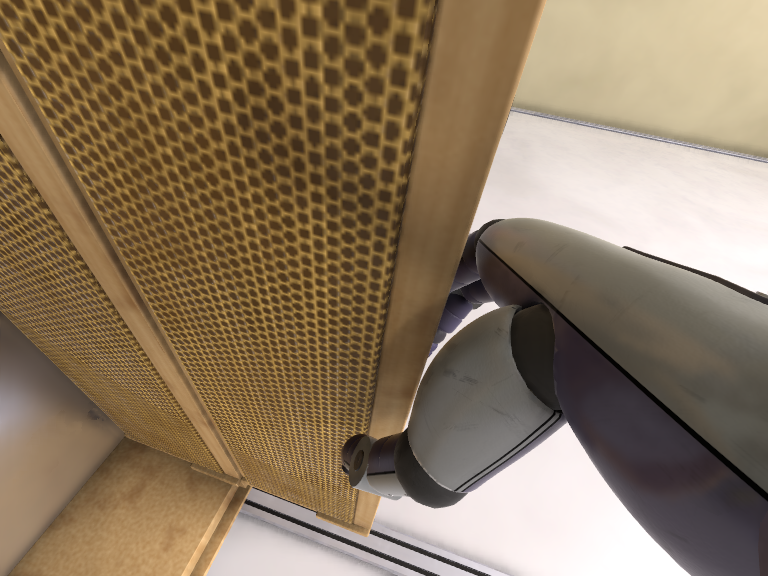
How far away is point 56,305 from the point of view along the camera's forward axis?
19.6cm

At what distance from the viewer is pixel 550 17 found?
1.435m

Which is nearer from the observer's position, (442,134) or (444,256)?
(442,134)

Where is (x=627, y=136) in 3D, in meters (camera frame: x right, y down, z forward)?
(1.069, -0.665, 1.544)

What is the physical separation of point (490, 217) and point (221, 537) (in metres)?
0.883

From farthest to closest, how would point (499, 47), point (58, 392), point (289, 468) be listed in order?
1. point (58, 392)
2. point (289, 468)
3. point (499, 47)

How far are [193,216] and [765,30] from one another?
2086 mm

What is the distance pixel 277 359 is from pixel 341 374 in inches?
1.26

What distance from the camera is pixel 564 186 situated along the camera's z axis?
114.2 cm

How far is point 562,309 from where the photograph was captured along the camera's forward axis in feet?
0.239

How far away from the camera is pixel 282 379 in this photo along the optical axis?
0.175 metres

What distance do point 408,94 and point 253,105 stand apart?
3.8 centimetres

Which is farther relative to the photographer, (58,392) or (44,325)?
(58,392)

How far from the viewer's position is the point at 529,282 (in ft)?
0.287

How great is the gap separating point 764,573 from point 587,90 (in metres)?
1.966

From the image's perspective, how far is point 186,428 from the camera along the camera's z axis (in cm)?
28.5

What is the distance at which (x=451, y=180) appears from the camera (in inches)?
3.25

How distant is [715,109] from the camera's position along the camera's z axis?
1475 millimetres

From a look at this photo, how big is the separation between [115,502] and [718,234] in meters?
1.458

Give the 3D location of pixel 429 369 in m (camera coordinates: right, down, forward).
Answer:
(0.012, 0.022, 0.096)

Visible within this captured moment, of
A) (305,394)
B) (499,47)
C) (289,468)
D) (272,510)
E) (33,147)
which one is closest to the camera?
(499,47)

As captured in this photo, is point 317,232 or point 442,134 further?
point 317,232

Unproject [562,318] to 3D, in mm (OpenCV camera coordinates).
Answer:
(36, 6, 72)
